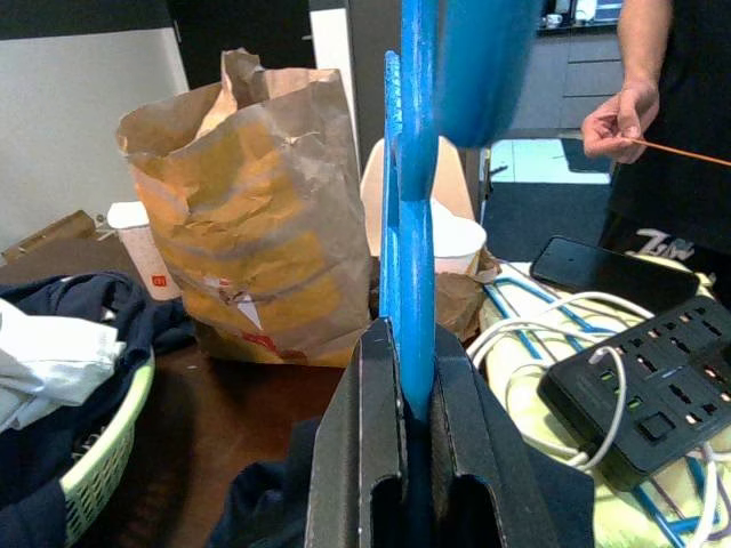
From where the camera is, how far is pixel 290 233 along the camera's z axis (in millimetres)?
362

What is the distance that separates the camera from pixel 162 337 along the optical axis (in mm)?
515

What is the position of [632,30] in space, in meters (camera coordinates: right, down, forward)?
(0.347, -0.308, 0.594)

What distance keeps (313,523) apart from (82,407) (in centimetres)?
35.3

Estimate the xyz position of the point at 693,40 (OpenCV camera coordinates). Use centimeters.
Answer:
(39.5, -27.2, 55.1)

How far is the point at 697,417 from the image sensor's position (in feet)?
0.999

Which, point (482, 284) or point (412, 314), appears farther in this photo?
point (482, 284)

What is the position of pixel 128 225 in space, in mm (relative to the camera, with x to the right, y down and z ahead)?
(-281, -51, 548)

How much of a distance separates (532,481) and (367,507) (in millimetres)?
24

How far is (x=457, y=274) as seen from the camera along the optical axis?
42.9 cm

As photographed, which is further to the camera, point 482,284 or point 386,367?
point 482,284

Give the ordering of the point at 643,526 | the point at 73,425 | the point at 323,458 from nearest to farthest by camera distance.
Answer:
1. the point at 323,458
2. the point at 643,526
3. the point at 73,425

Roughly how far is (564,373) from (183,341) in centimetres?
39.7

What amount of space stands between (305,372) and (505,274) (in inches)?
9.78

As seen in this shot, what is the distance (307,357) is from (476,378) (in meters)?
0.363

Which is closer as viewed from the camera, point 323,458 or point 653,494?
point 323,458

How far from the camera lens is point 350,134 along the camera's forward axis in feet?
1.418

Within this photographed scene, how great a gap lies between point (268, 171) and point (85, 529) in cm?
28.5

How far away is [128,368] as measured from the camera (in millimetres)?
360

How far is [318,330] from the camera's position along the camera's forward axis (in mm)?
411

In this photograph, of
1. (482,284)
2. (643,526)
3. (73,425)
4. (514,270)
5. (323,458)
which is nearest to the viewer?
(323,458)

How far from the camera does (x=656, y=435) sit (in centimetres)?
29.1

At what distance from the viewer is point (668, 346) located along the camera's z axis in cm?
34.4
